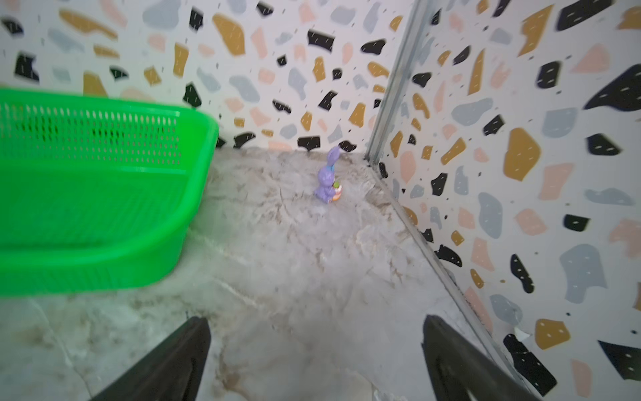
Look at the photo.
Query: Is the basket located at (105, 164) left or right of the robot hand?
Result: left
Query: Along the approach axis only, how far from the fingertips to the basket located at (105, 164)? (in mm) Just the number.
Result: 255
